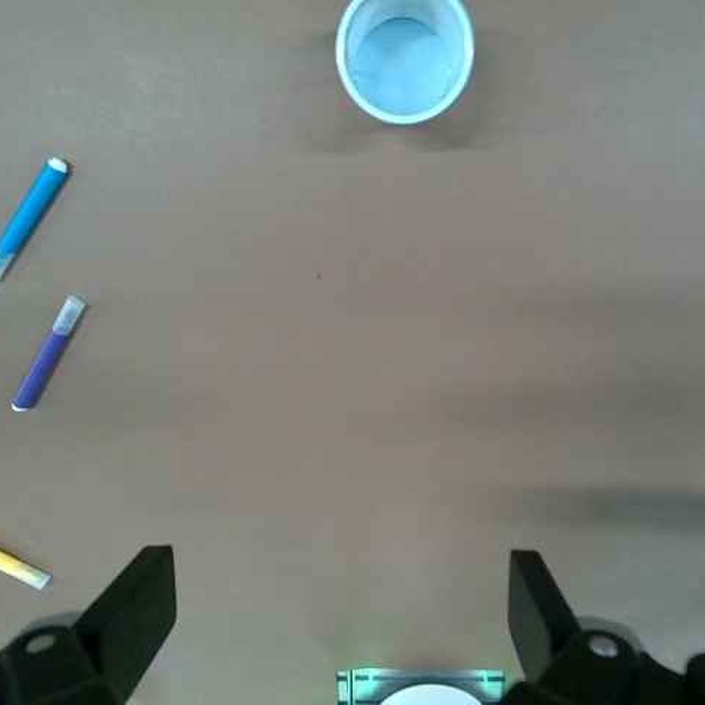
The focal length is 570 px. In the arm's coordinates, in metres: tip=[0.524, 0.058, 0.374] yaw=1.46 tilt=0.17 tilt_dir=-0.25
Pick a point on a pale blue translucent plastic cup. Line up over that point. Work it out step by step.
Pale blue translucent plastic cup: pixel (403, 50)
Where the gripper would land: (379, 305)
Offset right in the image ≈ 0.022 m
Offset up in the image ≈ 0.212 m
Image right, in the arm's axes = (cos(yaw), sin(yaw)) = (cos(1.46), sin(1.46)) = (0.111, 0.994)
Image up, in the arm's axes = (-sin(yaw), cos(yaw)) = (-0.994, 0.111)
Move = offset right × image right + offset up × image up = 0.022 × (0.111, 0.994) + 0.212 × (-0.994, 0.111) = (-0.208, 0.045) m
New position = tip + move = (0.524, 0.058) + (-0.208, 0.045) = (0.316, 0.103) m
Distance to move = √((-0.208)² + 0.045²) = 0.213 m
Lined up before the move (within 0.02 m)? 0.213 ≥ 0.02, so no
